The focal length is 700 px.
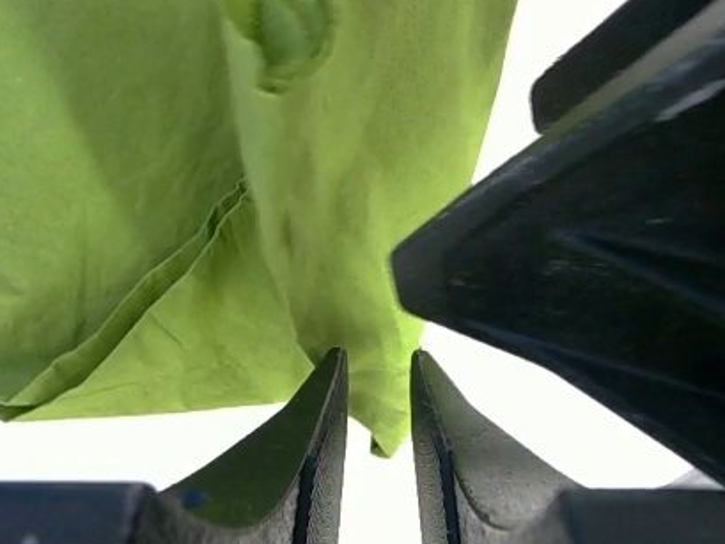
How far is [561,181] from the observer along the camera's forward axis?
75 mm

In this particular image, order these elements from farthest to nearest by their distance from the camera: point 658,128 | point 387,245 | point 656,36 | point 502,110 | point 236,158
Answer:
point 502,110 → point 236,158 → point 387,245 → point 656,36 → point 658,128

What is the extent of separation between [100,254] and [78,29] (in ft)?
0.16

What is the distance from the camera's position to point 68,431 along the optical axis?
0.17 metres

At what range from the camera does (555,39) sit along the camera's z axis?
192 mm

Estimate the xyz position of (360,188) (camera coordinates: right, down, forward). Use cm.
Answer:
(0.0, -1.7, 14.3)

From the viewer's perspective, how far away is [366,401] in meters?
0.16

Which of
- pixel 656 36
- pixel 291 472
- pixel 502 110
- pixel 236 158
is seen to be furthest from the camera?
pixel 502 110

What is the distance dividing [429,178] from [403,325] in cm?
3.2

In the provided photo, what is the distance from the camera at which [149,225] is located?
0.540ft

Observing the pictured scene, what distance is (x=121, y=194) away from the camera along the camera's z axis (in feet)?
0.53

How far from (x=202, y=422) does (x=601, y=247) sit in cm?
12.7

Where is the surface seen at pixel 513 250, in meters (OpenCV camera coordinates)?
(0.019, -0.003, 0.087)

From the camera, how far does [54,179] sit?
15.6 cm

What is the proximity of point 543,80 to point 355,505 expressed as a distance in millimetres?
127

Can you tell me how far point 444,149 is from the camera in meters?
0.15

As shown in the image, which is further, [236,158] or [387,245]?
[236,158]

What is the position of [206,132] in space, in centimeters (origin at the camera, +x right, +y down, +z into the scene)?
(-3.6, -3.3, 16.5)

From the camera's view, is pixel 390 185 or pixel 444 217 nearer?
pixel 444 217

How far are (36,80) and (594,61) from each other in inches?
4.59

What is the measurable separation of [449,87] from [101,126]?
0.253ft

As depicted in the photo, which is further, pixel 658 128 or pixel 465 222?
pixel 465 222

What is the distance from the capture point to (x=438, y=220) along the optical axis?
0.10 metres
